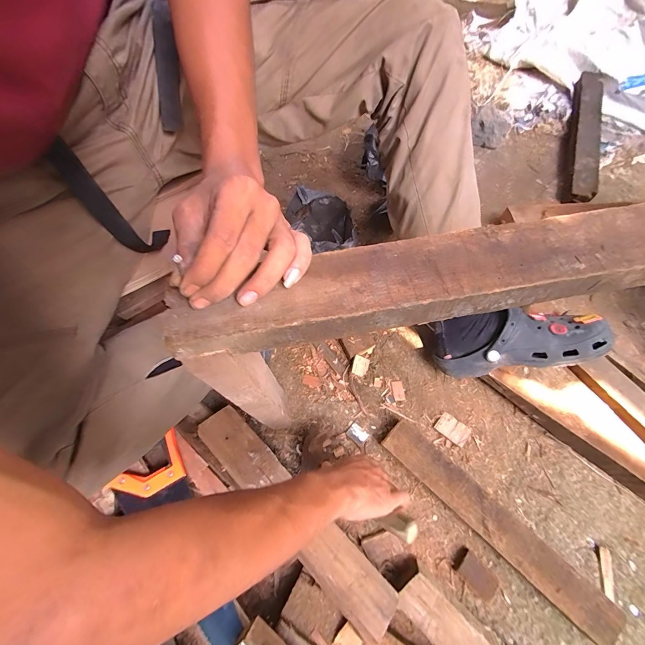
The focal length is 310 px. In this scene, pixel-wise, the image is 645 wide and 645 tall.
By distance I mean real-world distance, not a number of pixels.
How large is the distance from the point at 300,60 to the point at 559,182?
28.78 inches

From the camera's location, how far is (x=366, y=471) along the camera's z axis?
15.83 inches

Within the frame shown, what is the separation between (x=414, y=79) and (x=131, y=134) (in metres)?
0.34

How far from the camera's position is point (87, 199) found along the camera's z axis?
33.6cm

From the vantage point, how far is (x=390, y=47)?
36.1 centimetres

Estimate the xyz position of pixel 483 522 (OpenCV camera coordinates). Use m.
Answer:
(0.249, 0.309, 0.482)

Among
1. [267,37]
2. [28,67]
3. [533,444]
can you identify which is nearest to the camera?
[28,67]

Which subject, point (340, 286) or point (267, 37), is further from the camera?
point (267, 37)

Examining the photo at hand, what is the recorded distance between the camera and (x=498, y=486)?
0.53m

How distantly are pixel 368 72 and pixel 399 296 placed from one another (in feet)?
1.06

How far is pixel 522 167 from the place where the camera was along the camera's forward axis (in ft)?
2.72

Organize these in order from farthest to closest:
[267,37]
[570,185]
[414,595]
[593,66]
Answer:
[593,66], [570,185], [414,595], [267,37]

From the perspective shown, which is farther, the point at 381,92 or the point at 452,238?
the point at 381,92

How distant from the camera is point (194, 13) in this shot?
10.94 inches

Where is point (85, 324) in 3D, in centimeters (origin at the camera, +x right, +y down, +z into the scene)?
(-25.0, 0.2, 32.9)

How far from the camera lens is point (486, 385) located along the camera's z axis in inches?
23.45

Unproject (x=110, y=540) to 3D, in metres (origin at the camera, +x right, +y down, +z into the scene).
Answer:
(-0.116, 0.119, 0.170)

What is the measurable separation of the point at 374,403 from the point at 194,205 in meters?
0.48

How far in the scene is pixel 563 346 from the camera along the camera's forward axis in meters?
0.47

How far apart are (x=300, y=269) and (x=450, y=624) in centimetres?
55.0

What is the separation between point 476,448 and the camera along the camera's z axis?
55.7cm

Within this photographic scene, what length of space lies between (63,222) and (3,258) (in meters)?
0.07

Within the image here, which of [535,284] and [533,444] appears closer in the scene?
[535,284]
